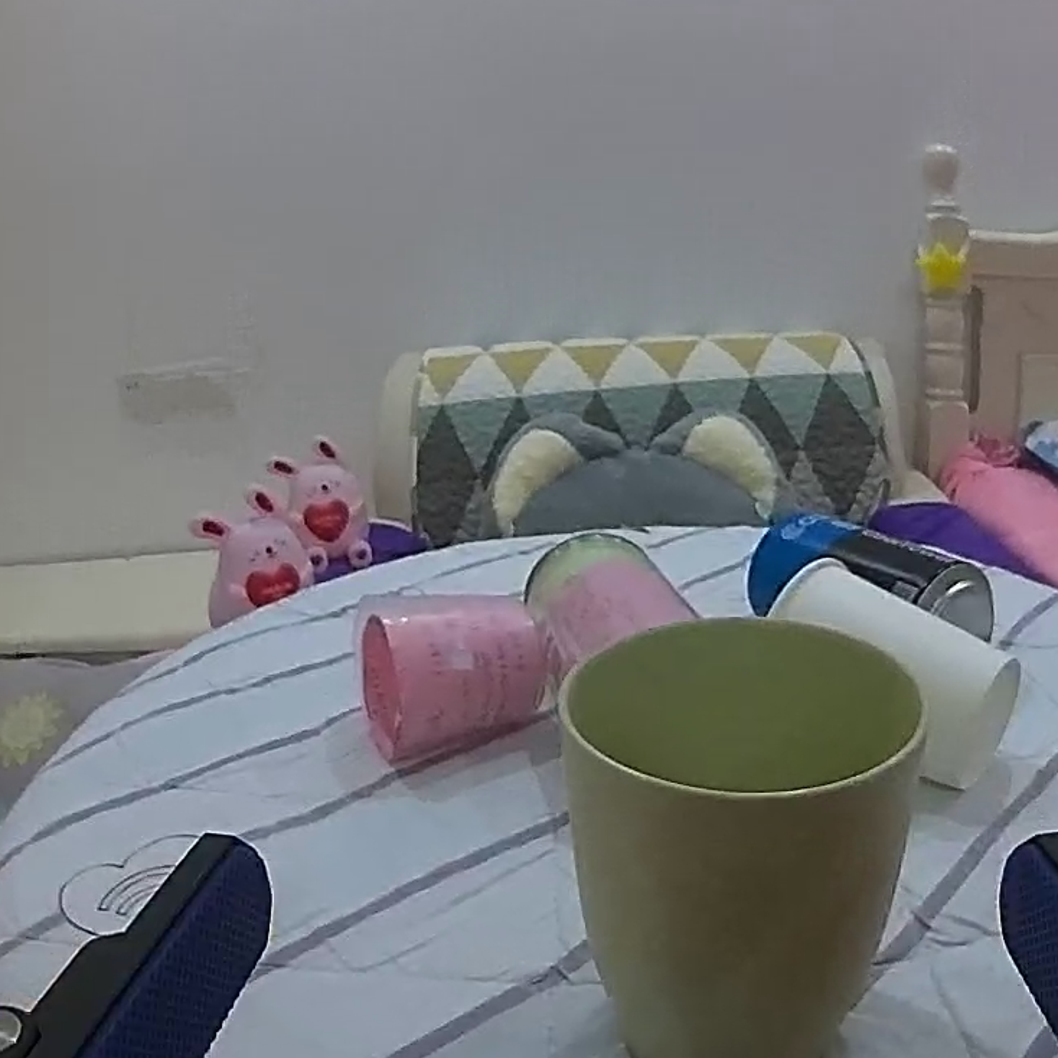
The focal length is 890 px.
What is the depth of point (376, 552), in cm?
107.2
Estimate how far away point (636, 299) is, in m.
1.328
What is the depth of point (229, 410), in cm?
139.9
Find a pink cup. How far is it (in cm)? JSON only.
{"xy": [451, 668], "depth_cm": 34.2}
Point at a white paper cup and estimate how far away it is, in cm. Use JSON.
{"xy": [965, 681], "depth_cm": 29.0}
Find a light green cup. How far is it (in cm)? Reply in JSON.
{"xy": [740, 766], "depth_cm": 22.2}
